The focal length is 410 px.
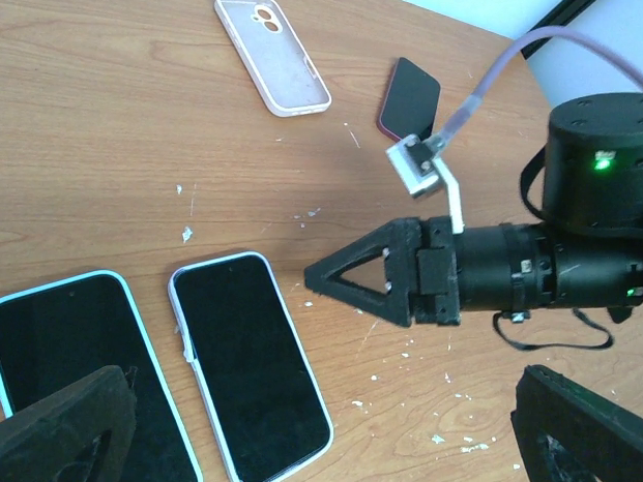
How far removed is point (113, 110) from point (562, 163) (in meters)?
0.311

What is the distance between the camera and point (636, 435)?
0.060 meters

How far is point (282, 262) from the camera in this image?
330mm

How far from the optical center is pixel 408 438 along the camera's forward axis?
1.049 feet

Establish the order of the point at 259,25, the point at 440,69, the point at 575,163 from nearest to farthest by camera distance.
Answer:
the point at 575,163 < the point at 259,25 < the point at 440,69

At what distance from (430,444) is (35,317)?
0.296 meters

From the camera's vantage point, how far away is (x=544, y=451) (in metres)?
0.082

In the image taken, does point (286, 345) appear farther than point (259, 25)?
No

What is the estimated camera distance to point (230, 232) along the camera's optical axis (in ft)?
1.046

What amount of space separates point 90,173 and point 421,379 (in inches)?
12.16

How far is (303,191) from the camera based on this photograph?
0.372m

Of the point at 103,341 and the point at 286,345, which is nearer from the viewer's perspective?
the point at 103,341

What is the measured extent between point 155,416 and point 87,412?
0.582 feet

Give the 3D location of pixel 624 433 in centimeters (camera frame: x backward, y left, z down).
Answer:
(-6.1, -4.6, 2.9)

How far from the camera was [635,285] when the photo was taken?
22.7 cm

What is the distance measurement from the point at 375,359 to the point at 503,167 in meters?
0.369

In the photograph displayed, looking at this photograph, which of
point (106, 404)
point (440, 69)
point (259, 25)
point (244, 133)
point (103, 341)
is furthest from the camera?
point (440, 69)

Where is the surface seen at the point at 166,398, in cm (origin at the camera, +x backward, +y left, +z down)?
(-23.8, 9.2, 9.4)

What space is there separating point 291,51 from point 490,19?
1.572 feet

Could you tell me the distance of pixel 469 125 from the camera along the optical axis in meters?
0.565

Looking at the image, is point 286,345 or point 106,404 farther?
point 286,345

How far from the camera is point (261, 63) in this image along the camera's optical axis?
40.8cm

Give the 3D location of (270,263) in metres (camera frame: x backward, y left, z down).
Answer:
(-0.325, 0.041, 0.018)
